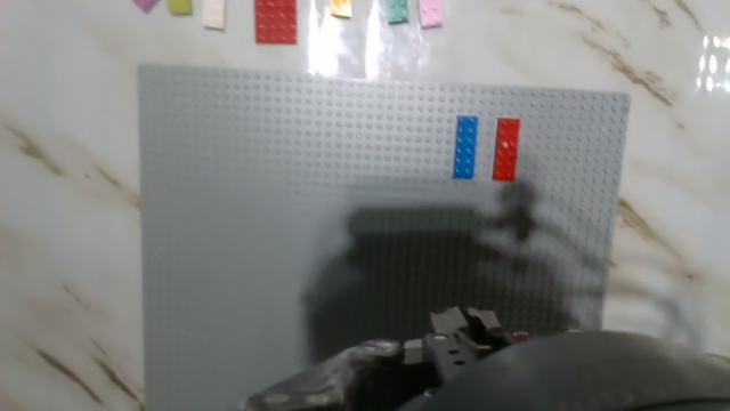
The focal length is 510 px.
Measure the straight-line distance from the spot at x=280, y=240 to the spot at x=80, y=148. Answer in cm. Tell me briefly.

17.1 centimetres

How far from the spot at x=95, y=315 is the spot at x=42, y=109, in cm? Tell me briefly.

I'd say 17.0 centimetres.

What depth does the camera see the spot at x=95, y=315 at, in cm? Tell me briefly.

43.0 centimetres from the camera.

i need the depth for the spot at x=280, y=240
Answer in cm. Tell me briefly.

Maybe 42.1 centimetres.

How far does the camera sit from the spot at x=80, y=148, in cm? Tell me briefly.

It's about 40.8 centimetres away.

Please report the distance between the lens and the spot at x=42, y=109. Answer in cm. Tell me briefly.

About 40.3 centimetres from the camera.

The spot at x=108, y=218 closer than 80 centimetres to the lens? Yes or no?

Yes

